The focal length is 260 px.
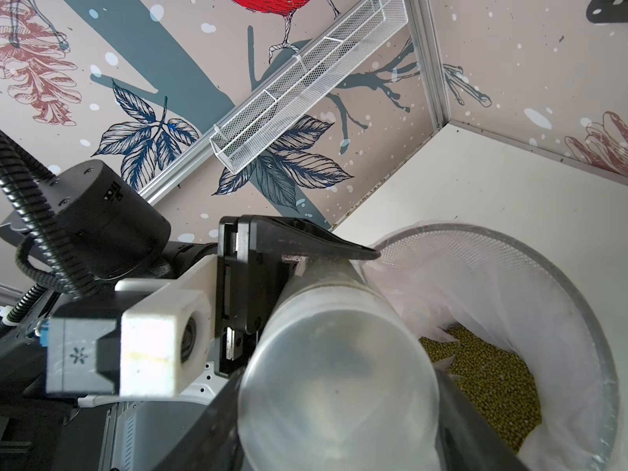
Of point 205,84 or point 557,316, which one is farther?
point 205,84

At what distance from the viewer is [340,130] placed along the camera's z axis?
0.69 metres

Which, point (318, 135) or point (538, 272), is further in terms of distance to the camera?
point (318, 135)

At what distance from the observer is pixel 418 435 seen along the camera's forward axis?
0.08m

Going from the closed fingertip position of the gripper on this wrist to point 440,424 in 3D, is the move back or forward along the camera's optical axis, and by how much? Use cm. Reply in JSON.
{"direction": "back", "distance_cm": 2.0}

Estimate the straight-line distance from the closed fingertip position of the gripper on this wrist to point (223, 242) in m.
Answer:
0.12

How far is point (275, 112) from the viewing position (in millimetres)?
531

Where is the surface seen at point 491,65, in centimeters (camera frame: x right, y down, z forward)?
(39.6, -35.0, 54.6)

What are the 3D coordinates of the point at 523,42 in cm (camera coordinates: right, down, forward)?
(39.9, -34.2, 46.3)

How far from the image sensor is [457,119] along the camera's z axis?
2.430ft

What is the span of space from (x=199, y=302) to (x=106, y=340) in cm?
3.2

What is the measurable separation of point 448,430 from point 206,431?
0.07m

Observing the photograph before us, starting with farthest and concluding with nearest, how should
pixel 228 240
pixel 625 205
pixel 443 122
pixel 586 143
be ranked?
pixel 443 122 → pixel 586 143 → pixel 625 205 → pixel 228 240

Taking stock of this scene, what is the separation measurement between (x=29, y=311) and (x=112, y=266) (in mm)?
157

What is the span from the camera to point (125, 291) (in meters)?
0.13

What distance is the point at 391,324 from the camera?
7.8 cm

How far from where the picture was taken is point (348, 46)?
0.53m

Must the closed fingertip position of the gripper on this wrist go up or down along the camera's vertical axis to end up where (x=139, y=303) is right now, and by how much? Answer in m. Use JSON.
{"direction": "up", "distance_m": 0.025}

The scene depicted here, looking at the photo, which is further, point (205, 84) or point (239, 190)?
point (239, 190)

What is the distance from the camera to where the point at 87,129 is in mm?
503

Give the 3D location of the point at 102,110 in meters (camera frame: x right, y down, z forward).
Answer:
(-0.367, -0.205, 0.497)

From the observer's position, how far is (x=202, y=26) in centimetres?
48.8

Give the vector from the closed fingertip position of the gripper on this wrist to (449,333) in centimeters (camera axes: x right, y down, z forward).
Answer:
(22.7, 10.9, 34.4)

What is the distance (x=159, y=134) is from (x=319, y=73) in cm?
33.5

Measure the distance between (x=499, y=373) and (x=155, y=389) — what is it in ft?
1.52

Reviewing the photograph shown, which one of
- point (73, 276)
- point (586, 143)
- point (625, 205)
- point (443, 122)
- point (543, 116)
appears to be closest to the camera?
point (73, 276)

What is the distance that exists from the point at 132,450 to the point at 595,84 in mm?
1254
